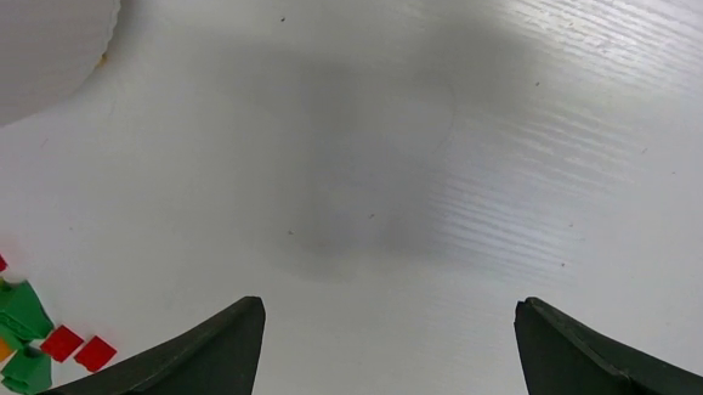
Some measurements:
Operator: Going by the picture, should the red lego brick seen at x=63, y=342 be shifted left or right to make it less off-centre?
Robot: right
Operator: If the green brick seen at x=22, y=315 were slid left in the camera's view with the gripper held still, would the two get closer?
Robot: no
